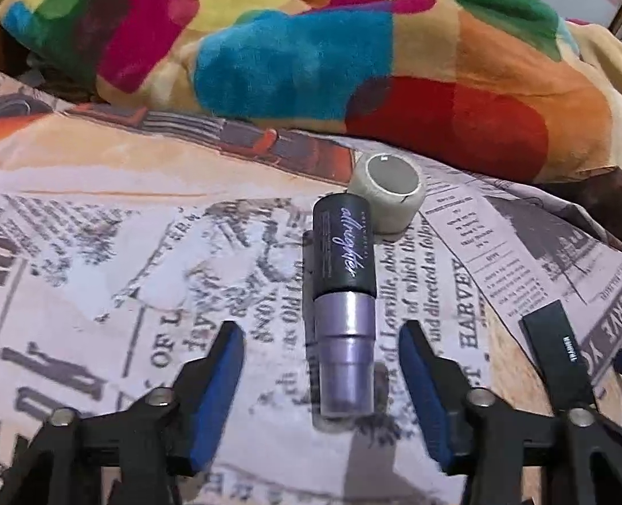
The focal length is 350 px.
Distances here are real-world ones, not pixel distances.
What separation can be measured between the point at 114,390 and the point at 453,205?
0.188 meters

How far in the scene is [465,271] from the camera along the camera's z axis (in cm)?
16.2

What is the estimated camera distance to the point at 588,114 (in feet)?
0.765

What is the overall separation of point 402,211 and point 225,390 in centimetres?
10.5

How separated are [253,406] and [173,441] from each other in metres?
0.053

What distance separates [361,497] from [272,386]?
0.053m

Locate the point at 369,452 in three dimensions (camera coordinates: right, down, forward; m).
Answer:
(0.021, 0.073, 0.112)

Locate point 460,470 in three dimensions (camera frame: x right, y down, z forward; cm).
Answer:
(3.3, 5.0, 6.3)

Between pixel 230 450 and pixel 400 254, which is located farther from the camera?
pixel 400 254

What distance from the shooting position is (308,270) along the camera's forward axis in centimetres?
14.9

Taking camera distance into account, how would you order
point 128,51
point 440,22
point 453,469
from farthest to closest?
point 128,51 > point 440,22 > point 453,469

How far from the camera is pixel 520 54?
0.746 feet

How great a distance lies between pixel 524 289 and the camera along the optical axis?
16.4 centimetres

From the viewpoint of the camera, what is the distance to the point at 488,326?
0.148 meters

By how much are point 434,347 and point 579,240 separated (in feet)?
0.530

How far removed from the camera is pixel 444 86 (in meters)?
0.235

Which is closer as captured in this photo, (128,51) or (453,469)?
(453,469)

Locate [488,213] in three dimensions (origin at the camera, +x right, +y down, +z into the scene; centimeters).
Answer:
(10.5, -2.3, 18.9)

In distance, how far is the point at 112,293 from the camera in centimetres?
13.0

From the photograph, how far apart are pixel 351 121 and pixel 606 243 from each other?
236 millimetres

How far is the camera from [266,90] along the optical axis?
0.830ft

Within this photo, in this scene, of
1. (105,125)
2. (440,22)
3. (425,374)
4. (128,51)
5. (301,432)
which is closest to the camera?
(425,374)

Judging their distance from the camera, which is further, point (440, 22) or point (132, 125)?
point (440, 22)
